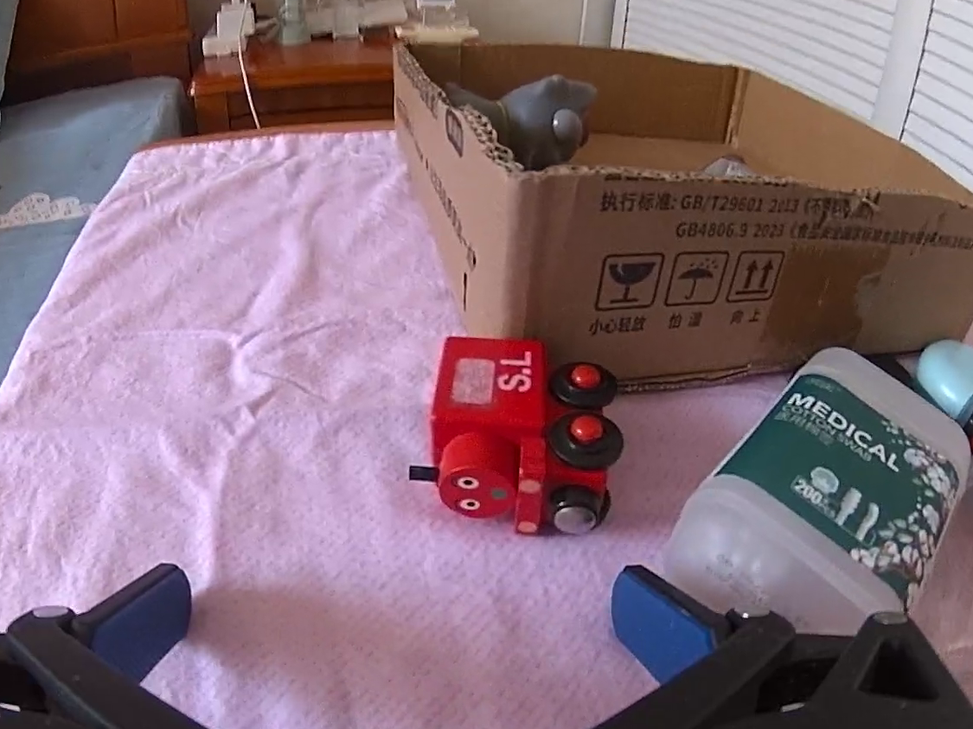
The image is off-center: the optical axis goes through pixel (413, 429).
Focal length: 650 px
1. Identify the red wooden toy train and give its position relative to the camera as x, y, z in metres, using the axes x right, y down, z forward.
(0.031, 0.006, 0.157)
